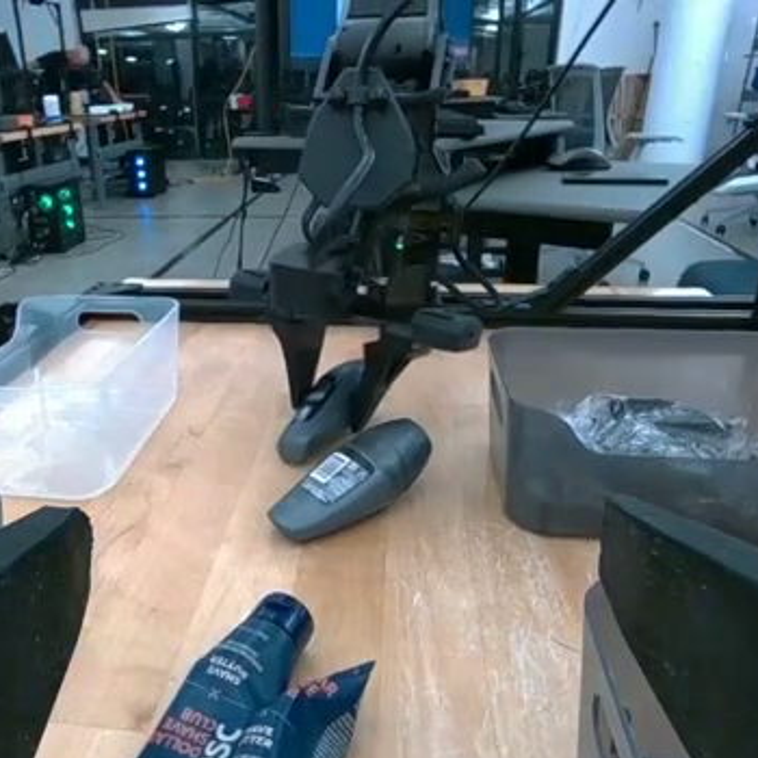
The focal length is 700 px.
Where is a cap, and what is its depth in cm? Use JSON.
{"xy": [280, 609], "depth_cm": 31.3}
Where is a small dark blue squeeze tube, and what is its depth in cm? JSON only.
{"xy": [241, 674], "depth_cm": 28.3}
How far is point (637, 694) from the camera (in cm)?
24.0
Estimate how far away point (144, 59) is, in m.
4.397
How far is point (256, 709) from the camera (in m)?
0.272
